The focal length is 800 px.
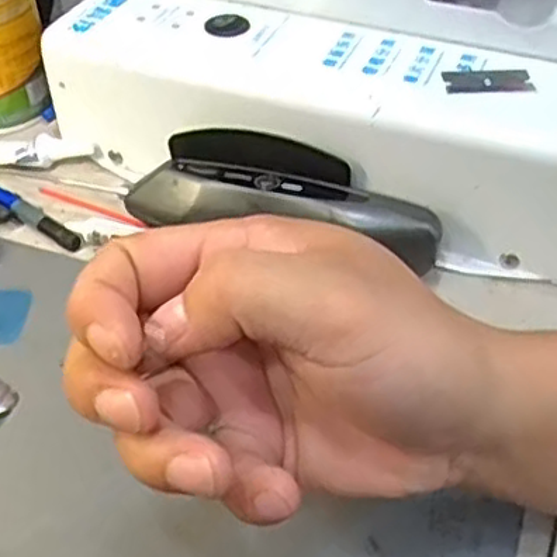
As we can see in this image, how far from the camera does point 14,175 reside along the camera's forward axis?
16.68 inches

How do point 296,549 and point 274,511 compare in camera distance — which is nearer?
point 274,511

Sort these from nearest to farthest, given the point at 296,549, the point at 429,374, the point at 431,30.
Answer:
the point at 429,374
the point at 296,549
the point at 431,30

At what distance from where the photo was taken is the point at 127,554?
0.873 feet

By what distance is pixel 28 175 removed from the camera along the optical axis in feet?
1.396

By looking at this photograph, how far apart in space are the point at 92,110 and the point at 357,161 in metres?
0.147

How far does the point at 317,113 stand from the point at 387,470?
188 mm

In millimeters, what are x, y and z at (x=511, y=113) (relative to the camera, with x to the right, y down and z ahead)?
(100, -71, 343)

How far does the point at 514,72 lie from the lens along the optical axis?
1.188 ft

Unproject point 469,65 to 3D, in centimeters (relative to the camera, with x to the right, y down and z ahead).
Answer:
(8.8, -9.8, 37.0)

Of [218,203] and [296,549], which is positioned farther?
[218,203]

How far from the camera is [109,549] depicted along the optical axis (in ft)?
0.879

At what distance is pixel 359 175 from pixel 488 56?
3.21 inches

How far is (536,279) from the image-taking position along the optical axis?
1.199 ft

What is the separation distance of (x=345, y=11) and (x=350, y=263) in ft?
0.810

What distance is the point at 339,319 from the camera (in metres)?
0.186

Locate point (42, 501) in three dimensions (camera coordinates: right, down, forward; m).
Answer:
(-0.082, 0.077, 0.281)

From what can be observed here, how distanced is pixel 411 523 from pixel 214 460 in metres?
0.116

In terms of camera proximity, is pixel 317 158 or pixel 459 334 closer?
pixel 459 334

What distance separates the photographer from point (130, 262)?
210mm

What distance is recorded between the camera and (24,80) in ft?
1.472

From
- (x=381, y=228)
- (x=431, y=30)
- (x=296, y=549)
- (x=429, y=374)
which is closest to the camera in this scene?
(x=429, y=374)

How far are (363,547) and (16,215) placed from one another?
0.236 metres
